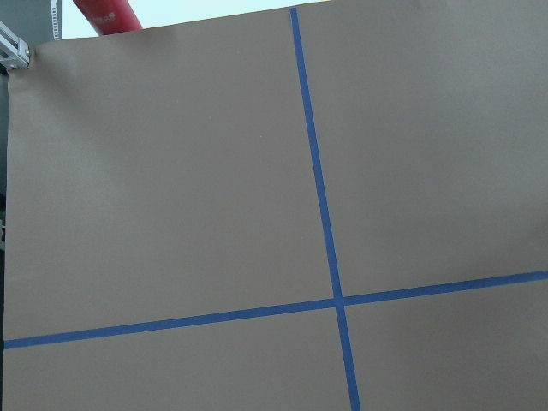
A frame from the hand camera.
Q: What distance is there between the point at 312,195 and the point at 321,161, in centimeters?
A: 4.6 centimeters
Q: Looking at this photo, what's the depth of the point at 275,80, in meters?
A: 0.526 meters
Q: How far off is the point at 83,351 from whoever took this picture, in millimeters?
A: 461 millimeters
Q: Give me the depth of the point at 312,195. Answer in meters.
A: 0.487 meters
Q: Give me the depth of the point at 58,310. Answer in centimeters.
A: 47.4 centimeters
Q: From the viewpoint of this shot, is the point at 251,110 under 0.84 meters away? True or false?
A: true
